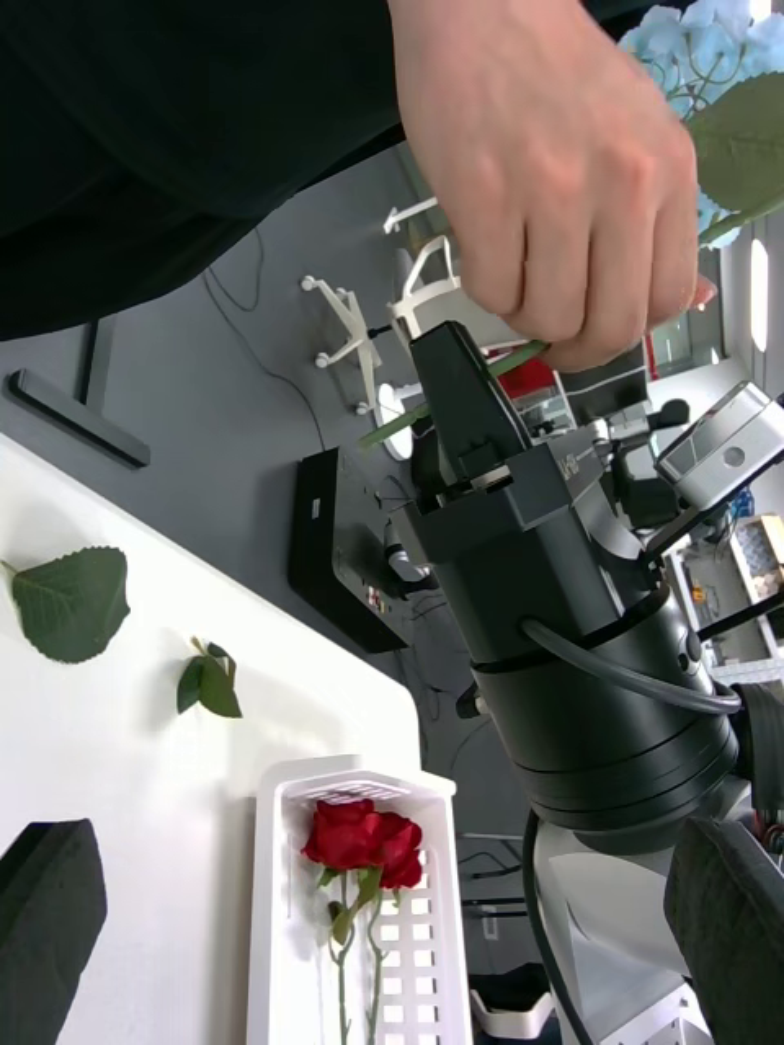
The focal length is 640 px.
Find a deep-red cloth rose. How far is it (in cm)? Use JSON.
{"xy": [347, 836], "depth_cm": 63.8}
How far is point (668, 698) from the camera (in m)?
0.210
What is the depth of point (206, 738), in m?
0.581
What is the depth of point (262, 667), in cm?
69.0
